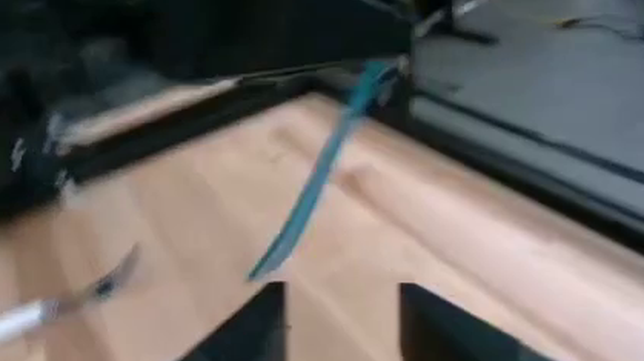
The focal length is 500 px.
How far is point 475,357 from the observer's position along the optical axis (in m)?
0.070

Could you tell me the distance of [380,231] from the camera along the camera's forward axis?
0.390m

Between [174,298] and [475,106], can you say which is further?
[475,106]

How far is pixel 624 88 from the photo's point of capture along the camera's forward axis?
2.432 metres

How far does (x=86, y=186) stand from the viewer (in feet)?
1.733

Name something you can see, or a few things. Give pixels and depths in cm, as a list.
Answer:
- white-handled fork [31, 320]: 35.5 cm

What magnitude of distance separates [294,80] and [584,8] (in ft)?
11.208

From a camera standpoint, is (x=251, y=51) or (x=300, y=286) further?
(x=300, y=286)

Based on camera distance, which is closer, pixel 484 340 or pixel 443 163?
pixel 484 340

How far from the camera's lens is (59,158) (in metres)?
0.531

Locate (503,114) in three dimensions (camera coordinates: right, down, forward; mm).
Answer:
(849, -306, 2399)

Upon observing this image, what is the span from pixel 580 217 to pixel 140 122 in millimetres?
502

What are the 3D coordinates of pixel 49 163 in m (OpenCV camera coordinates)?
(-0.288, -0.018, 0.515)

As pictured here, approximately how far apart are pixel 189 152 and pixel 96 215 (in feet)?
0.417

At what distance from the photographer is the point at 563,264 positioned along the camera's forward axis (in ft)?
1.087

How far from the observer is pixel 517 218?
14.86 inches

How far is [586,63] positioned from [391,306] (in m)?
2.823

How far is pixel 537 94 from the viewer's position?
2.521 meters
